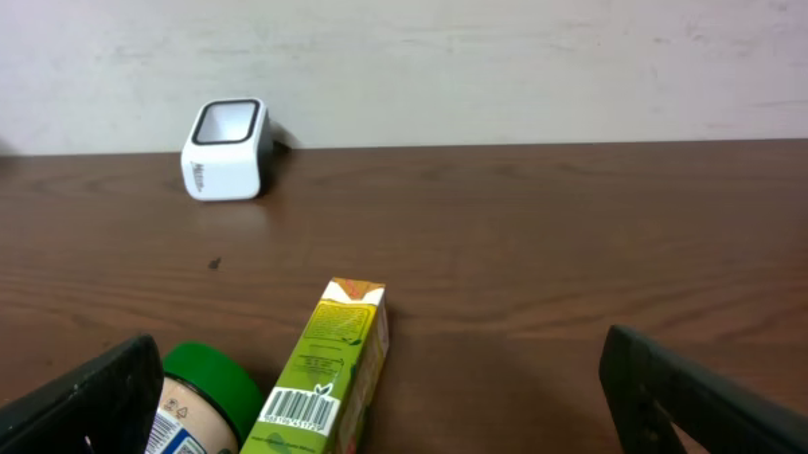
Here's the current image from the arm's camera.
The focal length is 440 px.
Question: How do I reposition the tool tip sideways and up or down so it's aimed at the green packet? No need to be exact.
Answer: Needs 3cm left and 10cm down to point at the green packet.

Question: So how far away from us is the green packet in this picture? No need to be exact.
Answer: 21cm from the camera.

